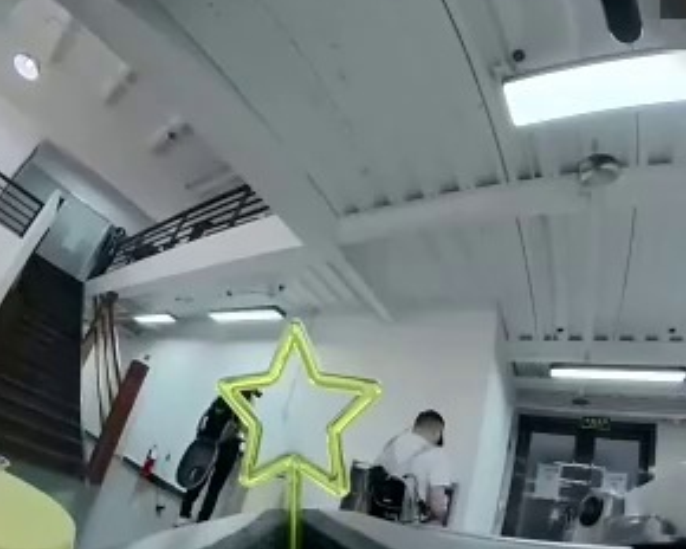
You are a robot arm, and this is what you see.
Input: Figure out the depth difference between the spot at 604,327 and the closer spot at 370,221
Give it in metres. Tell me briefly.
Output: Just about 0.41 m.
Input: What's the depth to the outlined star located at 296,412? Give it in metres. Tell me briefly.
Output: It's roughly 3.24 m from the lens.
Input: What is the true 3D distance from the spot at 554,341 to the outlined star located at 296,412? Give it in metres. Tell me briefly.
Output: About 2.62 m.
Input: How far back from the lens is the spot at 464,386? Give it in metres. Tell me briefly.
Output: Looks like 2.73 m.
Input: between the spot at 280,138 and the spot at 554,341 which is further from camera
Tell me briefly.
Output: My answer is the spot at 554,341.
Input: How much distance separates the camera from the spot at 329,296? Give it in metres. Tell me briefly.
Output: Roughly 3.67 m from the viewpoint.
